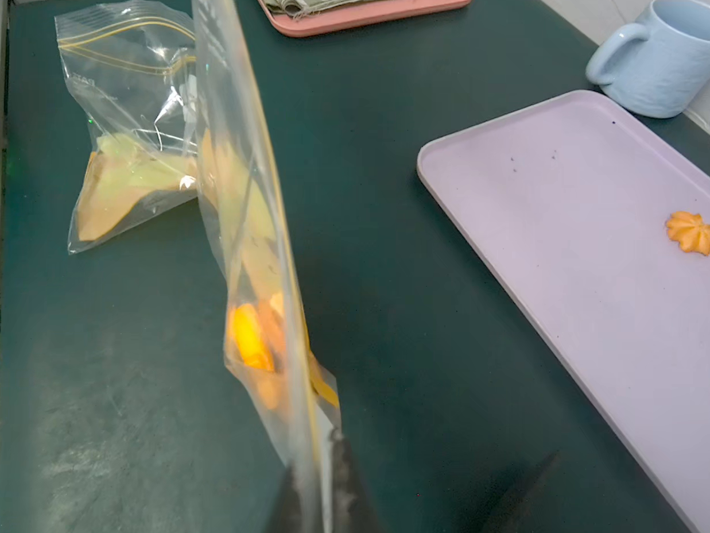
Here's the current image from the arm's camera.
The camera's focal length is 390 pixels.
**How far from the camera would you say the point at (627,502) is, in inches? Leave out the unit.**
10.7

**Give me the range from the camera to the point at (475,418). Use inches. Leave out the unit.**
11.1

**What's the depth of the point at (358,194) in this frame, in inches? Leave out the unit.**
14.4

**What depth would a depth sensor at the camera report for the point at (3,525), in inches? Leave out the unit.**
8.1

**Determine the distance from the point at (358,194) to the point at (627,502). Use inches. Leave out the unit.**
11.0

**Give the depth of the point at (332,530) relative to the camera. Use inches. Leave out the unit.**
2.8

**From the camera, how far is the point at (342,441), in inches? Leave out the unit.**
2.9

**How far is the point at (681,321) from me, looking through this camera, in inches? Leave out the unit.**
13.7

